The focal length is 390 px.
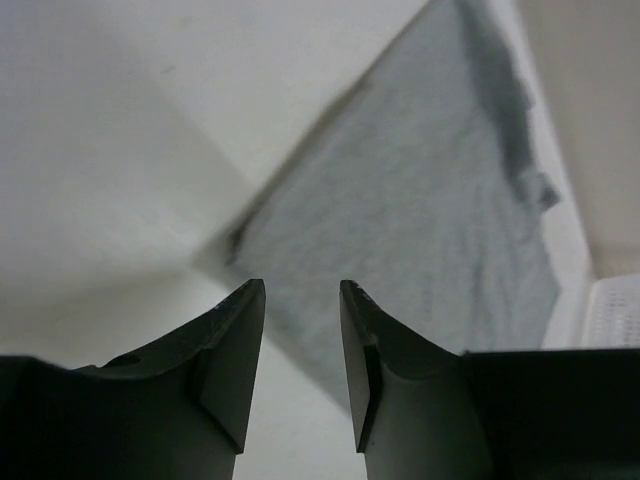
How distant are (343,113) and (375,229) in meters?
0.078

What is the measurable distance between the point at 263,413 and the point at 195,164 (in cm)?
13.1

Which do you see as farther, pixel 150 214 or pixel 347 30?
pixel 347 30

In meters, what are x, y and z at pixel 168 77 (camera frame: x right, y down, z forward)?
(-0.061, -0.071, 0.164)

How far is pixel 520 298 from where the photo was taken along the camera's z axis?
0.454 metres

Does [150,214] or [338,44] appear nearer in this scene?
[150,214]

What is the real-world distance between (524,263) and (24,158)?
1.577 feet

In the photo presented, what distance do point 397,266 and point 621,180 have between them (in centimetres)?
49.9

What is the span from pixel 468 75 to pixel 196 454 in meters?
0.374

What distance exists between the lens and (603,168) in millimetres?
563

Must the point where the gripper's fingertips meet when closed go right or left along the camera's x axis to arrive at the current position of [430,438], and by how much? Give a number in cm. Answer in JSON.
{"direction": "right", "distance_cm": 2.0}

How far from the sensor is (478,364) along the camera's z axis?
0.112 feet

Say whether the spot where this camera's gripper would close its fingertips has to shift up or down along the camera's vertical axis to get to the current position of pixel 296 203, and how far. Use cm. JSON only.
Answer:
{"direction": "up", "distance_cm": 4.0}

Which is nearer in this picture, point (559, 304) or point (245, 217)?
point (245, 217)

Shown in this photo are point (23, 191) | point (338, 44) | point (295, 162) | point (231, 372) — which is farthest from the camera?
point (338, 44)

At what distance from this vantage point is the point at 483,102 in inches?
14.54

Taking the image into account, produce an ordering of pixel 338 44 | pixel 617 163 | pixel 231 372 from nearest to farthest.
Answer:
pixel 231 372 → pixel 338 44 → pixel 617 163

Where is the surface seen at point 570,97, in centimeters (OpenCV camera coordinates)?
(33.5, -19.2, 50.0)

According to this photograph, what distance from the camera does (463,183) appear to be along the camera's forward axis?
34.7cm

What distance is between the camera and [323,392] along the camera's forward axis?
0.769 ft

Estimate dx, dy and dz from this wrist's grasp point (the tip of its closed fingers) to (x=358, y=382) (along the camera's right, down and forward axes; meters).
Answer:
(0.016, 0.017, -0.055)

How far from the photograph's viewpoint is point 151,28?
0.159 metres

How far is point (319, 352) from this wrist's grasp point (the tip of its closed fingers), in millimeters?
94

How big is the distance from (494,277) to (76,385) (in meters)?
0.417

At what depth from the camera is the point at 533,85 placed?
463 mm

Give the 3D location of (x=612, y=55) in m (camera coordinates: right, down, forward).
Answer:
(0.341, -0.216, 0.439)

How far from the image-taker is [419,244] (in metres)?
0.300
